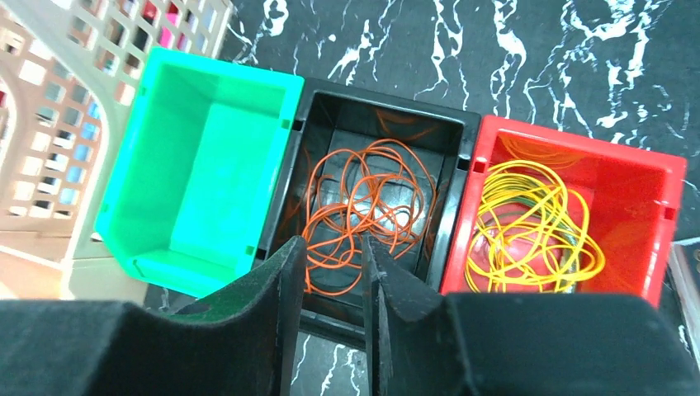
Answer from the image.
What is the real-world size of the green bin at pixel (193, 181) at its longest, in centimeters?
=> around 18.2 centimeters
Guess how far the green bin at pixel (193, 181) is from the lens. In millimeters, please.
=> around 330 millimeters
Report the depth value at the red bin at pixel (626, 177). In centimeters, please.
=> around 23.3 centimeters
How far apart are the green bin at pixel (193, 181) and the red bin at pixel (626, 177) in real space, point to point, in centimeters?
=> around 34.0 centimeters
